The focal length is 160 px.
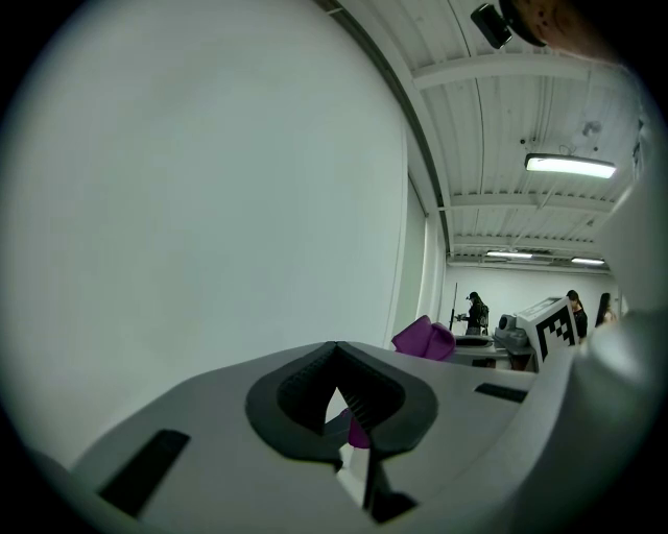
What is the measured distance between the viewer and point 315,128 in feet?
1.107

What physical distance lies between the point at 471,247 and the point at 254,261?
17.270ft

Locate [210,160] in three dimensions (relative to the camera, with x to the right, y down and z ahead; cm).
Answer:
(-20.1, -17.3, 18.6)

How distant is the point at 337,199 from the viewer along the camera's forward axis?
418 mm

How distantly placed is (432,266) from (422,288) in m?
0.358

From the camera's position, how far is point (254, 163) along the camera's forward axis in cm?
24.2

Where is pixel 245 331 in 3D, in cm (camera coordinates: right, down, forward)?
(-16.0, 11.6, 25.1)

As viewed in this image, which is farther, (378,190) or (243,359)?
(378,190)

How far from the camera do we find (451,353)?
0.459 feet

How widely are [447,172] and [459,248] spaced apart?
3007mm

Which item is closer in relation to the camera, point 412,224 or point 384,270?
point 384,270

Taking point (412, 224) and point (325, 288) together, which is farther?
point (412, 224)

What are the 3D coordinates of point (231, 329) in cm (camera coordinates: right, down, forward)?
(-17.6, 10.7, 23.1)

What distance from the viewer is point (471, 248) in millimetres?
3679

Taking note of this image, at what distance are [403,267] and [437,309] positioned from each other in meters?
2.349

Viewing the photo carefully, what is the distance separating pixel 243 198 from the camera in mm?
238

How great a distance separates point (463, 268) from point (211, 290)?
547.4cm

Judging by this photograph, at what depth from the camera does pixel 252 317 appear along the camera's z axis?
0.260 m

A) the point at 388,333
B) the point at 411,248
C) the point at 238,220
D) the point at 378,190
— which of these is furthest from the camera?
the point at 411,248

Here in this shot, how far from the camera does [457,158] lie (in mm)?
1406

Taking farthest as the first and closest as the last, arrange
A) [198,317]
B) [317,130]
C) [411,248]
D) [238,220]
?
[411,248]
[317,130]
[238,220]
[198,317]

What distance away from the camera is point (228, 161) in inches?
8.17

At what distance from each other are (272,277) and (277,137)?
0.976 feet
